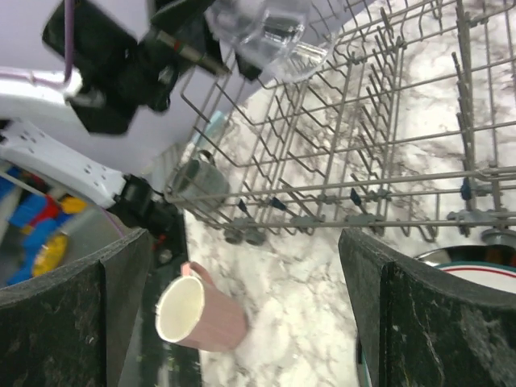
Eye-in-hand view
Is the dish rack at pixel (350, 147) closest to the left or right edge of the photo?

right

Moving the dish rack at pixel (350, 147) away from the photo's centre by pulling: which side is the puller on, right or left?

right

